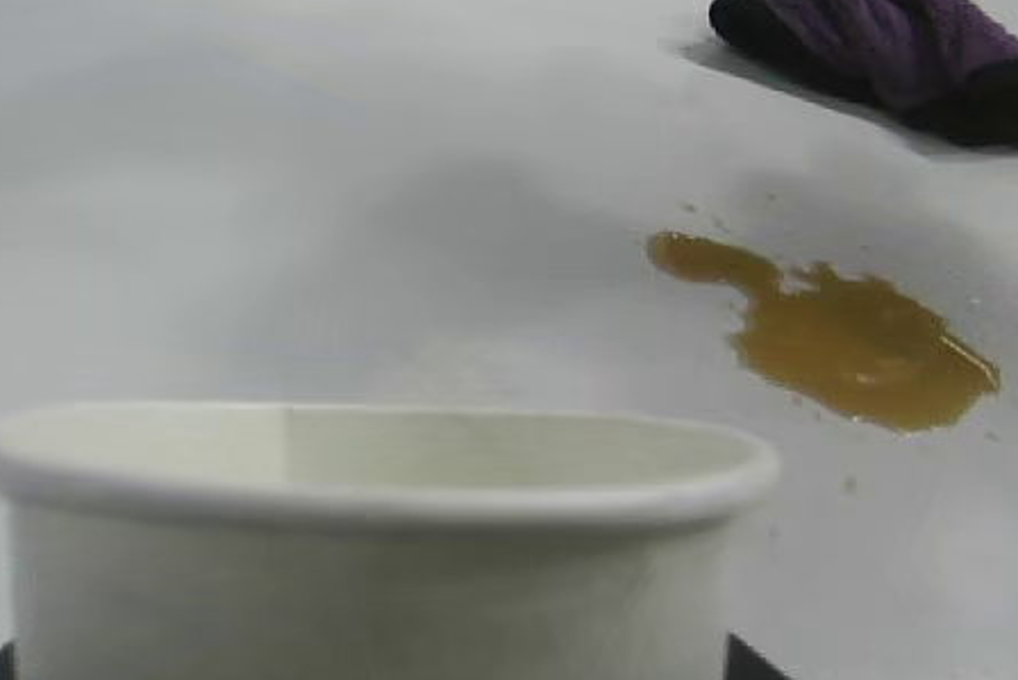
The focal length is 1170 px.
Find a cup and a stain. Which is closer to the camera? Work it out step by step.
Cup: pixel (369, 672), depth ≈ 7.1 cm
Stain: pixel (853, 344), depth ≈ 28.1 cm
Compare the depths: 7.1 < 28.1
Closer: cup
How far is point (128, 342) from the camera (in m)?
0.247
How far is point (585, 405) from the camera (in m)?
0.250
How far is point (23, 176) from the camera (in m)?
0.292
